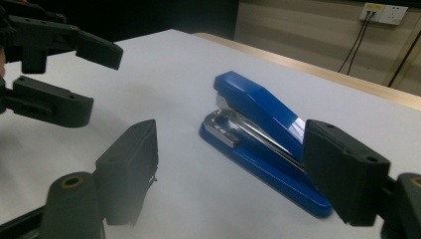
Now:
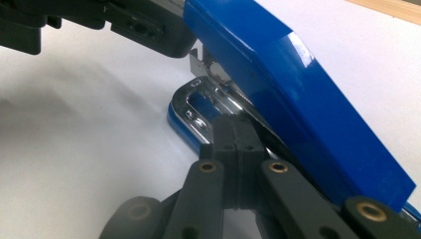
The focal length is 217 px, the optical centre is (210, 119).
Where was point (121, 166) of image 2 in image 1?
[175, 157]
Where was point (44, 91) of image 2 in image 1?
[116, 118]
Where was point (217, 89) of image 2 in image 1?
[232, 113]
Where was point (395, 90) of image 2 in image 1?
[336, 121]
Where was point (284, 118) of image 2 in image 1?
[269, 116]
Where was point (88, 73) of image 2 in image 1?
[144, 109]
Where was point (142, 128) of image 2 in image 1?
[184, 139]
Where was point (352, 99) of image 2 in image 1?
hidden
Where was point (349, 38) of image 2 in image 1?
[308, 93]
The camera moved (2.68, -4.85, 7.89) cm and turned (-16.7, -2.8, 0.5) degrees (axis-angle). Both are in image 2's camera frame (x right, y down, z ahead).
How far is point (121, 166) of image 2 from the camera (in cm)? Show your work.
Same point in image 1: (175, 157)
Lens distortion: small
With the camera's turn undone = (175, 157) rotated by (16.7, 2.8, -0.5) degrees = (186, 93)
Shift in y = 93 - 166 = -73 px
Pixels from centre = 93 - 119 = -26 px
Depth = (focal length × move down - pixels from centre × move ahead) / shift = (217 × (-4.85) - (-26) × 7.89) / (-73) = (-1052.45 - (-205.14)) / (-73) = -847.31 / (-73) = 11.6 cm
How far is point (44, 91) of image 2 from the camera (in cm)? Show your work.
Same point in image 1: (116, 118)
Lens distortion: small
With the camera's turn undone = (116, 118) rotated by (16.7, 2.8, -0.5) degrees = (124, 54)
Shift in x = 124 - 44 = 80 px
Pixels from centre = 124 - 210 = -86 px
Depth = (focal length × move right - pixels from centre × move ahead) / shift = (217 × 2.68 - (-86) × 7.89) / 80 = (581.56 - (-678.54)) / 80 = 1260.1 / 80 = 15.8 cm
